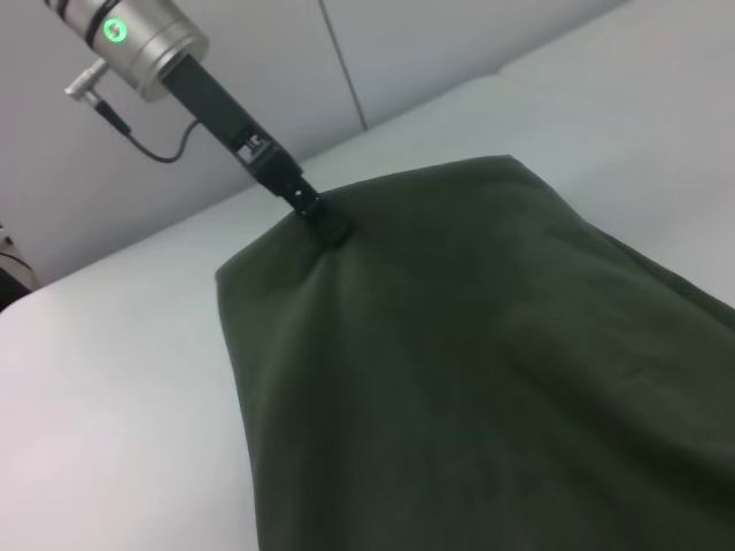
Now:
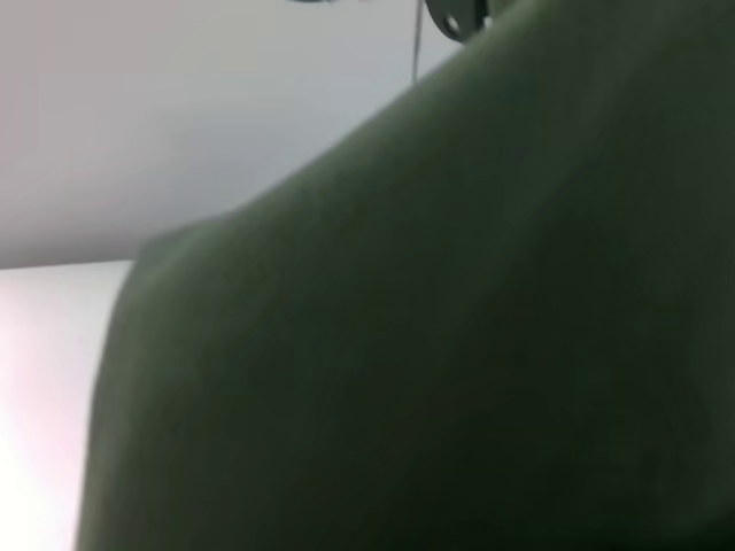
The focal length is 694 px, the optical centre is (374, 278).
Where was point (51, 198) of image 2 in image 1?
[83, 211]
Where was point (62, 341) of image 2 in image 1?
[132, 314]
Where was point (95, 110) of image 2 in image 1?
[85, 129]
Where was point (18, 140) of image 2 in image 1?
[40, 176]
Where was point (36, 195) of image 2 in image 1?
[71, 213]
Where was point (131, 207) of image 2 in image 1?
[146, 194]
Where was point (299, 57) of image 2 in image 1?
[224, 18]
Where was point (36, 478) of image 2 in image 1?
[143, 404]
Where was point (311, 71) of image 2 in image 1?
[239, 25]
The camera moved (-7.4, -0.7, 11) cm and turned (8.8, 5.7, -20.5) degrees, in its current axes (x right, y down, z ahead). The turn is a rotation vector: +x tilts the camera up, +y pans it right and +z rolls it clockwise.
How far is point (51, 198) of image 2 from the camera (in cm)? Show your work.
Match in image 1: (83, 211)
Lens distortion: small
Without the rotation = (83, 211) rotated by (-8.8, -5.7, 20.5) degrees = (29, 202)
Disparity in x = 29 - 51 = -22 px
Pixels from centre = 29 - 374 = -345 px
Depth = (focal length * move right - pixels from centre * move ahead) / disparity = (694 * (-7.4) - (-345) * 11) / (-22) = (-5135.6 - (-3795)) / (-22) = -1340.6 / (-22) = 60.9 cm
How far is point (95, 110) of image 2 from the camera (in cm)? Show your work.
Match in image 1: (85, 129)
Lens distortion: small
Without the rotation = (85, 129) rotated by (-8.8, -5.7, 20.5) degrees = (66, 127)
Disparity in x = 66 - 95 = -29 px
Pixels from centre = 66 - 374 = -308 px
Depth = (focal length * move right - pixels from centre * move ahead) / disparity = (694 * (-7.4) - (-308) * 11) / (-29) = (-5135.6 - (-3388)) / (-29) = -1747.6 / (-29) = 60.3 cm
